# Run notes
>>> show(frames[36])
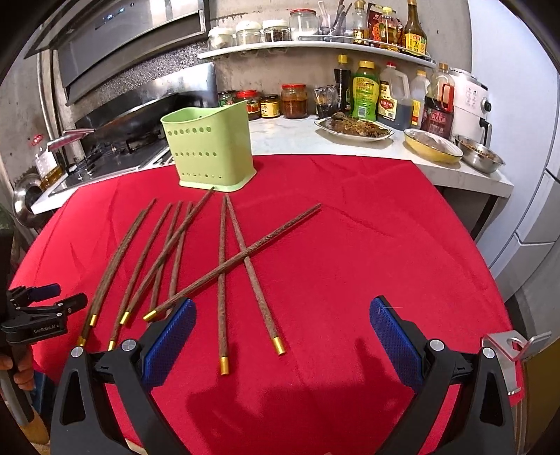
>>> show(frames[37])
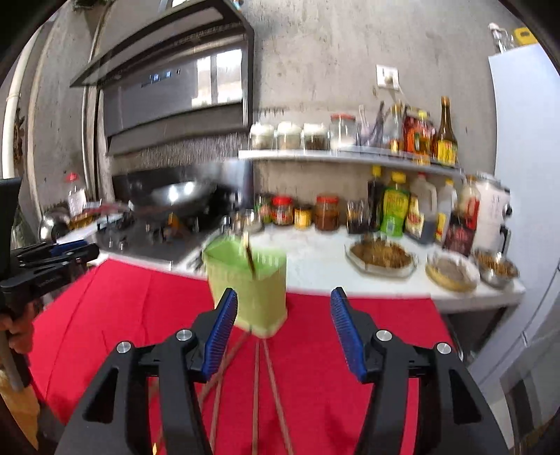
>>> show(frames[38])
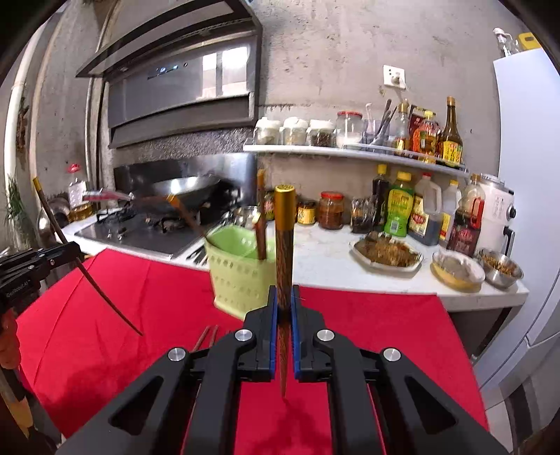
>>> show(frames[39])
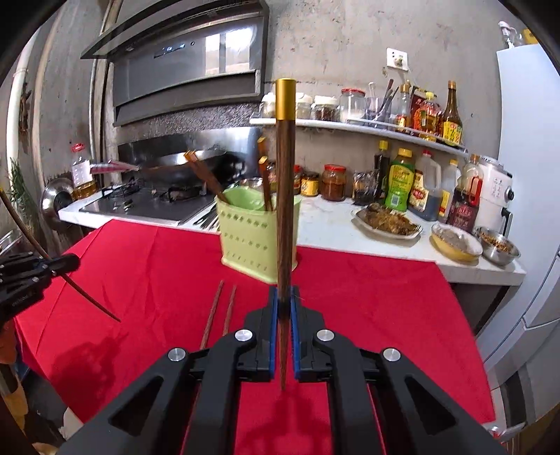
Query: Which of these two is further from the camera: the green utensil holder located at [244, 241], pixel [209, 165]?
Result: Pixel [209, 165]
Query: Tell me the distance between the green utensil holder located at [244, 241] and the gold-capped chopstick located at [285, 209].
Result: 12.0 inches
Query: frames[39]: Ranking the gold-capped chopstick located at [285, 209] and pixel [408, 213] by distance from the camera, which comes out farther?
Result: Pixel [408, 213]
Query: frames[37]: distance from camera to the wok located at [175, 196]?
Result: 33.3 inches
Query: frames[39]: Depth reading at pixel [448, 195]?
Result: 24.3 inches
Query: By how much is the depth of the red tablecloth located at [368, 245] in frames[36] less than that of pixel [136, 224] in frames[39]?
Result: 12.5 inches
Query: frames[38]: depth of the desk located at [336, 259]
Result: 22.9 inches
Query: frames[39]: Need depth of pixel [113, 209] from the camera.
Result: 26.1 inches
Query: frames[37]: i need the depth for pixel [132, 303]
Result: 16.1 inches
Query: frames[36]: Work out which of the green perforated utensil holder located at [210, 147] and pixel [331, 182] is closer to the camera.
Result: The green perforated utensil holder located at [210, 147]
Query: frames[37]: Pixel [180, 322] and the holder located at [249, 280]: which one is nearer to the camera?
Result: The holder located at [249, 280]
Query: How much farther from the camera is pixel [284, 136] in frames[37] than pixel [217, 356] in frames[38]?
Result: 23.6 inches
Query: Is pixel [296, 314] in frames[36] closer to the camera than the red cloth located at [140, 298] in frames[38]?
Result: Yes
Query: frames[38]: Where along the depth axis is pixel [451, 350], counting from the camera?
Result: 10.1 inches
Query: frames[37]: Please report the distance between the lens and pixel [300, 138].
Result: 26.2 inches
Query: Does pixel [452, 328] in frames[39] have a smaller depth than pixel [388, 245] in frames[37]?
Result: Yes
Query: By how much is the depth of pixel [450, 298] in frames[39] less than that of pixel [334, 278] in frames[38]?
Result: 6.9 inches
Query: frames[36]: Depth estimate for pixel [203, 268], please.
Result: 9.1 inches
